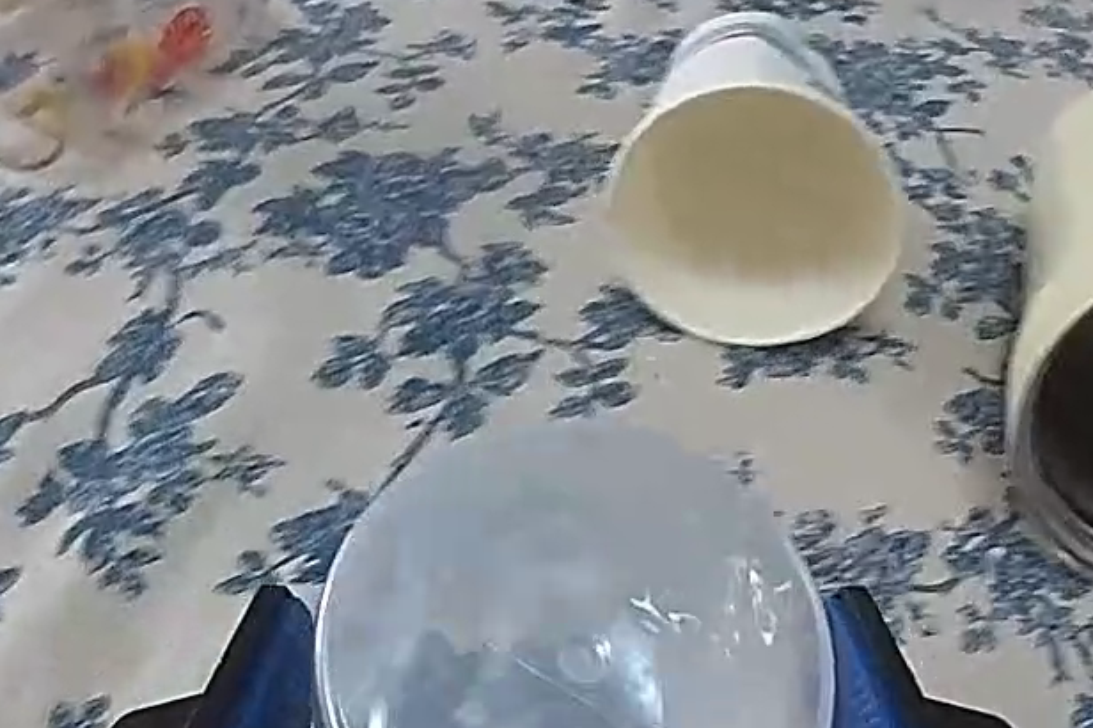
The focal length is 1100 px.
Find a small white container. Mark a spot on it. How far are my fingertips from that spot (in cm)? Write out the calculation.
Where the fingertips would meet: pixel (570, 645), depth ~ 12.9 cm
Small white container: pixel (749, 199), depth ~ 25.6 cm
Forward = object depth - fingertip depth = 25.6 - 12.9 = 12.7 cm
Right of the fingertips ~ 4.4 cm
Down from the fingertips ~ -7.1 cm
Total distance = sqrt(forward**2 + right**2 + down**2) = sqrt(12.7**2 + 4.4**2 + (-7.1)**2) = 15.2 cm
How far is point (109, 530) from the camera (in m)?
0.207
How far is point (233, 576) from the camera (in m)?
0.205
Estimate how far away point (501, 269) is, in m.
0.284
